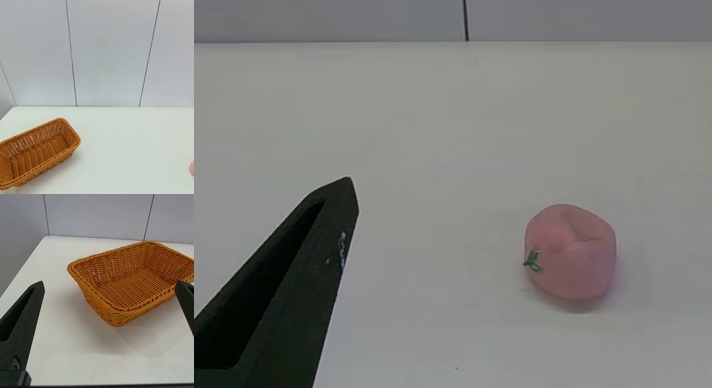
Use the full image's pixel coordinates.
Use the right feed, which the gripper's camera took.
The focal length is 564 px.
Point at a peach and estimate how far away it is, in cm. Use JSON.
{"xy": [569, 252], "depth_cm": 30.7}
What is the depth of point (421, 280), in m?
0.351
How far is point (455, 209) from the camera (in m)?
0.408
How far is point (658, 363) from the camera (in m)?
0.299
